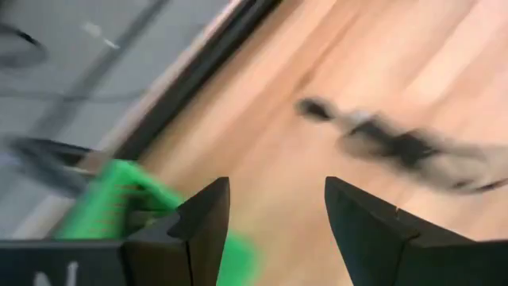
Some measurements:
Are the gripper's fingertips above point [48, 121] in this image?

No.

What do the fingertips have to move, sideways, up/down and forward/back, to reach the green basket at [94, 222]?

The fingertips need to go 0.118 m left, 0.050 m down and 0.045 m forward.

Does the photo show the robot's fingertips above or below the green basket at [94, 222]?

The robot's fingertips appear above the green basket at [94, 222] in the photo.

